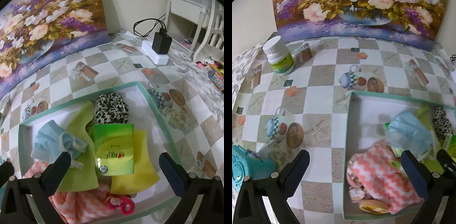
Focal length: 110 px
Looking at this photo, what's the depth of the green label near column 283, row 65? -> 23 cm.
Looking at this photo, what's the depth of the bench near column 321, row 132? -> 21 cm.
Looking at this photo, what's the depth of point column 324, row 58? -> 29 cm.
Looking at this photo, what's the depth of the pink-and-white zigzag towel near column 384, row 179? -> 15 cm.
